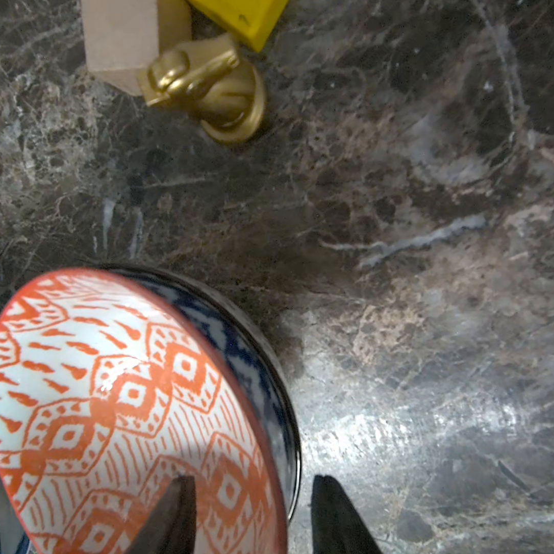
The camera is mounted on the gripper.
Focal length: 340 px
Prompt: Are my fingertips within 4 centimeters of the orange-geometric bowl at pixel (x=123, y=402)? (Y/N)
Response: N.

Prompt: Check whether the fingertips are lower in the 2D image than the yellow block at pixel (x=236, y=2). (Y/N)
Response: Y.

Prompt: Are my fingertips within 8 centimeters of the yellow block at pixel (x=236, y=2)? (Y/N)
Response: N.

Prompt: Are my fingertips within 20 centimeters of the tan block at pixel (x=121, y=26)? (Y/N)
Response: Y.

